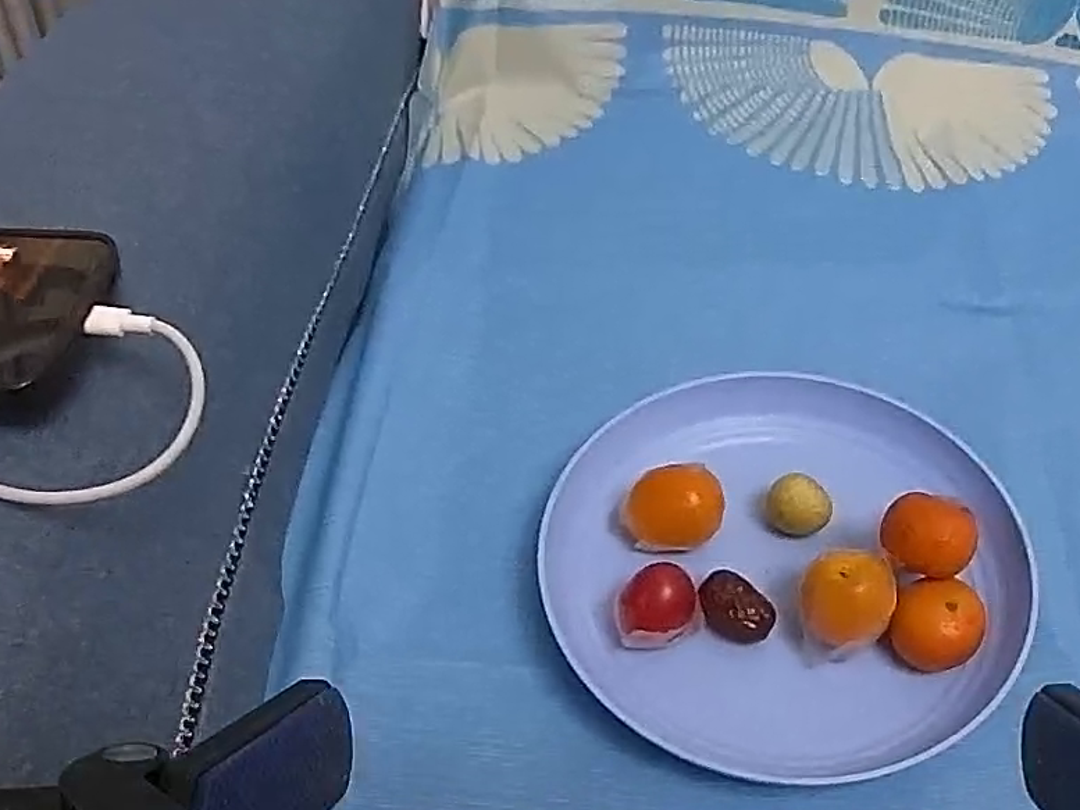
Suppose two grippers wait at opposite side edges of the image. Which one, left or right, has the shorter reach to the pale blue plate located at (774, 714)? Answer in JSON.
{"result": "right"}
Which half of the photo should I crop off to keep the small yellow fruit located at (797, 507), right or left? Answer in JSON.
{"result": "left"}
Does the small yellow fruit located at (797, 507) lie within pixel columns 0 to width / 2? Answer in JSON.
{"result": "no"}
